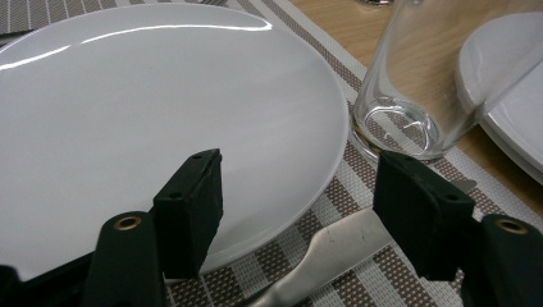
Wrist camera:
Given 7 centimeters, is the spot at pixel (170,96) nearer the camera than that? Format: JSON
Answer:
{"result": false}
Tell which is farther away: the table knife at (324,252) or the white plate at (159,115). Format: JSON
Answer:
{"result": "white plate"}
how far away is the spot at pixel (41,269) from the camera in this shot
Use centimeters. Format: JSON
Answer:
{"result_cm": 9.3}
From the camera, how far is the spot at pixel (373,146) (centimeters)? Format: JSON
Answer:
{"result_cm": 15.7}
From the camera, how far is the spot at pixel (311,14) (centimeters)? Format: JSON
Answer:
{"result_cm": 26.0}
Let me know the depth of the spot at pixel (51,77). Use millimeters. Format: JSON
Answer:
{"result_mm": 164}
